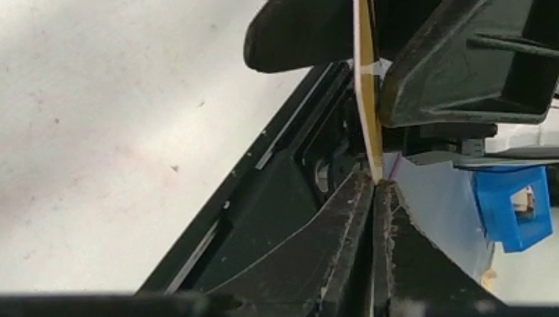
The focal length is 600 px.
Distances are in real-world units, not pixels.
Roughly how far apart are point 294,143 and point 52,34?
0.235m

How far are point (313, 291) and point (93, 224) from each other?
0.977 feet

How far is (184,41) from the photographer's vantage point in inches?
16.48

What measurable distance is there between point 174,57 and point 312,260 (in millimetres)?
338

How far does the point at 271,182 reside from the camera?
0.500m

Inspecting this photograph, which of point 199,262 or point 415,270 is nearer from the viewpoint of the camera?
point 415,270

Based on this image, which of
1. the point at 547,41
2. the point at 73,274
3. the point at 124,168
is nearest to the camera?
the point at 547,41

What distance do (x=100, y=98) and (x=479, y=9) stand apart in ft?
0.859

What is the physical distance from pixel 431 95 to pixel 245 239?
1.102ft

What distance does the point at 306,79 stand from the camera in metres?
0.549

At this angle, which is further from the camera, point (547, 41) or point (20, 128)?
point (20, 128)

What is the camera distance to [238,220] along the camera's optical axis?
0.467 meters

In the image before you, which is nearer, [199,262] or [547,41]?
[547,41]

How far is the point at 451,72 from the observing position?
0.505 ft

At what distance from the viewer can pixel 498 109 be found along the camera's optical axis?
18.1 centimetres

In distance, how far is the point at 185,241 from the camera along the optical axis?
0.421 meters

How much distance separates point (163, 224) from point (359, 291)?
13.13 inches

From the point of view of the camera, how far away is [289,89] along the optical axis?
525 millimetres

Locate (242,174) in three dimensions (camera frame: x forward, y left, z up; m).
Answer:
(0.472, 0.026, -0.012)

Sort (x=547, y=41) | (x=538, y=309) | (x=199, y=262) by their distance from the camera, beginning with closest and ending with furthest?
1. (x=538, y=309)
2. (x=547, y=41)
3. (x=199, y=262)

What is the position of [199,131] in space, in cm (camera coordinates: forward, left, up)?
(43.0, 5.3, 1.9)

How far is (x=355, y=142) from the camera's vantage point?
602mm

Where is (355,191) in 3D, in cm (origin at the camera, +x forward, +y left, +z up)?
(13.2, -1.7, -0.7)
